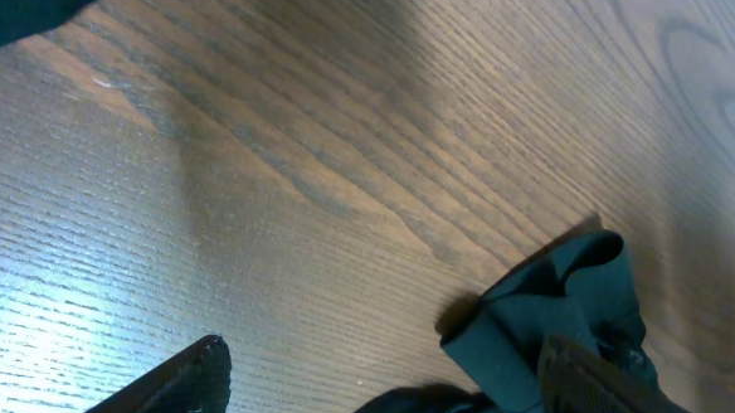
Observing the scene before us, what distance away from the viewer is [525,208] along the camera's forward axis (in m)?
0.278

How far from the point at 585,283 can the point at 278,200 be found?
0.230 meters

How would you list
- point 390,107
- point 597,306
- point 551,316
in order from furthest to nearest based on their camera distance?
point 597,306 > point 551,316 > point 390,107

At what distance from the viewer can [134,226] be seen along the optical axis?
7.00 inches

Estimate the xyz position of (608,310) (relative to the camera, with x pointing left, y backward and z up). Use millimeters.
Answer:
(-182, -301, -78)

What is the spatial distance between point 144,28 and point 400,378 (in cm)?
22.4

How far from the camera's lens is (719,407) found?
0.430 metres

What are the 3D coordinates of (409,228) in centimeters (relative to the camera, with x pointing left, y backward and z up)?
(-2.5, -23.9, -1.3)

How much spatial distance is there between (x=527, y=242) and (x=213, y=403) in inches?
9.51

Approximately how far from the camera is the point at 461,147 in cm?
25.0

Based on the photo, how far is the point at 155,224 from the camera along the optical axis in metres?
0.181

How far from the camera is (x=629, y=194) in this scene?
12.91 inches

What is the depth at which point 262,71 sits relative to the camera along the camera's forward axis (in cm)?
19.5

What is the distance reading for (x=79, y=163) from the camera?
0.549ft

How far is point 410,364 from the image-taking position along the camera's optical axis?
0.248 metres

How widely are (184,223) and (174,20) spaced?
0.289 ft

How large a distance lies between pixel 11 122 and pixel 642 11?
40.3cm

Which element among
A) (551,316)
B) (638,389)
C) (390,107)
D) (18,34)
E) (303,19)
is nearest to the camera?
(638,389)

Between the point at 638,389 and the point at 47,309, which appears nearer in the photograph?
the point at 638,389

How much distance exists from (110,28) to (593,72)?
301 millimetres

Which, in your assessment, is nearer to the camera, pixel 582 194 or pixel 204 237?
pixel 204 237

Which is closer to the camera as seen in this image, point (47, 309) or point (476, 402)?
point (47, 309)

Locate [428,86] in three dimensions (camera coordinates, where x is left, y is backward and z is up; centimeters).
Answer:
(-3.5, -23.6, 6.9)
